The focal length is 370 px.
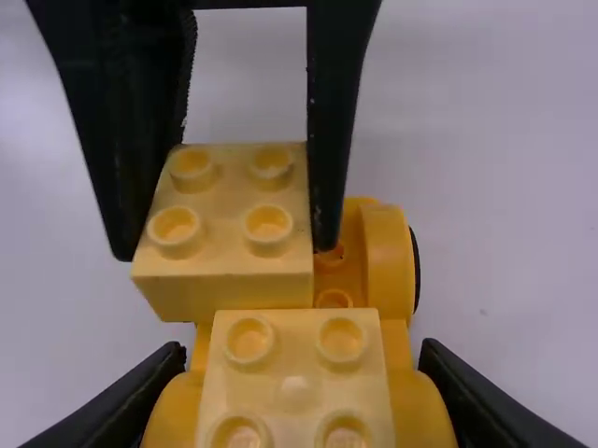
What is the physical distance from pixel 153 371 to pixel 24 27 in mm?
297

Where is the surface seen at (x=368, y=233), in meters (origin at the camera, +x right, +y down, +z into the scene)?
(0.017, 0.001, 0.093)

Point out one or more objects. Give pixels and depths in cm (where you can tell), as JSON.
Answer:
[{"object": "pale block", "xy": [220, 249], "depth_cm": 6.7}, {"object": "fixed block", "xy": [293, 373], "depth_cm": 6.3}, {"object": "dark wheel", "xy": [417, 271]}]

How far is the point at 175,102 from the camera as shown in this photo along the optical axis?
0.090 m

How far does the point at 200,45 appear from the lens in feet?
0.752

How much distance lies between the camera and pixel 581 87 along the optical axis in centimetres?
18.4

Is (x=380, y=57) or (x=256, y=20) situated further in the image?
(x=256, y=20)

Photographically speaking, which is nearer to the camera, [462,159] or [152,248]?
[152,248]

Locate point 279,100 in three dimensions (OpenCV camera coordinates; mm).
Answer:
(-10, -65, 187)

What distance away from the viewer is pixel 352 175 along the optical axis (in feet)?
0.494

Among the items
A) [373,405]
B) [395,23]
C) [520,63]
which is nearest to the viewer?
[373,405]

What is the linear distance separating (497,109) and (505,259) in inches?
3.53

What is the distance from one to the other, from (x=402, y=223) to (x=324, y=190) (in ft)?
0.120

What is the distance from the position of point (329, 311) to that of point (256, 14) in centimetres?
25.1

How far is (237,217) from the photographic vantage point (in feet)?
0.234

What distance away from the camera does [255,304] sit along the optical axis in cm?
7.2

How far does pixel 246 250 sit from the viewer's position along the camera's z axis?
68 millimetres

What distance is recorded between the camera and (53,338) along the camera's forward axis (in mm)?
111
